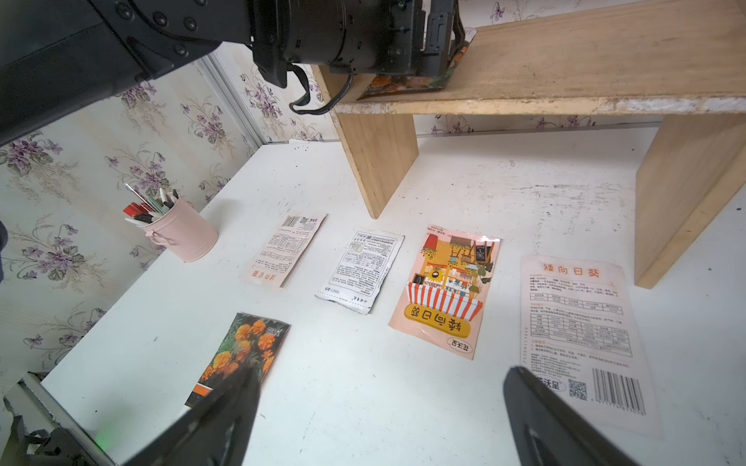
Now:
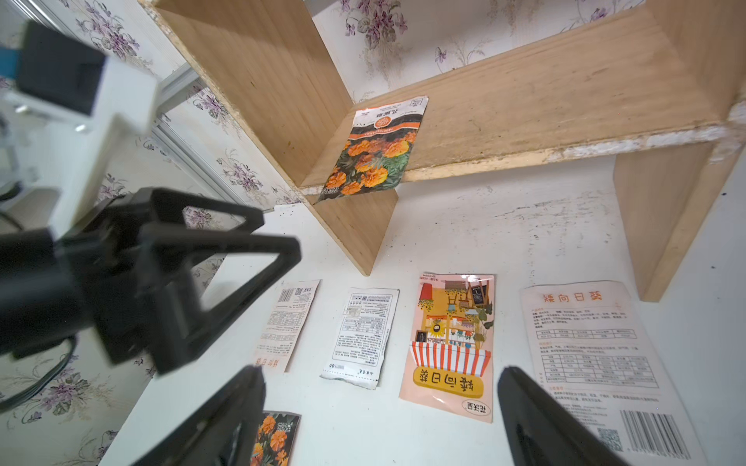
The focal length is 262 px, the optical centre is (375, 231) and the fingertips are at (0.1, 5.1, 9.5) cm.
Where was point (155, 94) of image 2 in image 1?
out of view
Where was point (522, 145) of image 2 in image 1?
[576, 92]
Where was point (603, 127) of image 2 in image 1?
[663, 85]
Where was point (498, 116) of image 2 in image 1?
[555, 65]
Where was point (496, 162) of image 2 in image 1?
[546, 105]
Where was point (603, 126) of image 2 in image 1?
[664, 84]
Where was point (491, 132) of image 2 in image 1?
[545, 78]
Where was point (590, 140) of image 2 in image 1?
[648, 95]
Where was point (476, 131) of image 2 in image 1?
[529, 75]
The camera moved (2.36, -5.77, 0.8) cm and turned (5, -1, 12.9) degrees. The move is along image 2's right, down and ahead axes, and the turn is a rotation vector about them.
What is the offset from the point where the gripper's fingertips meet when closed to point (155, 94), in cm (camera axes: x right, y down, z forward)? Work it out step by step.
Same point in image 1: out of view, so can't triangulate
Estimated depth ~ 14.3 cm
Right of the camera ~ -12.1 cm
Down from the camera ~ -7.0 cm
Offset = (right, down, depth) - fingertips = (-12.1, -7.0, 14.3) - (0.1, 5.1, 9.5) = (-12.2, -12.1, 4.8) cm
Between the fingers? no
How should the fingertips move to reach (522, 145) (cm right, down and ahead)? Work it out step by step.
Same point in image 1: (576, 92)
Lens distortion: small
Corrected for the turn = (576, 92) rotated by (-5, 1, -12.9) degrees = (541, 79)
Parallax in y = 79 - 145 = -66 px
Pixels from centre = 79 - 231 = -152 px
Depth = (focal length * move down - pixels from centre * move ahead) / parallax = (262 * (-5.77) - (-152) * 0.8) / (-66) = (-1511.74 - (-121.6)) / (-66) = -1390.14 / (-66) = 21.1 cm
Right of the camera ~ 11.8 cm
Down from the camera ~ -6.4 cm
Offset = (right, down, depth) - fingertips = (11.8, -6.4, 21.1) - (0.1, 5.1, 9.5) = (11.7, -11.5, 11.6) cm
Between the fingers? no
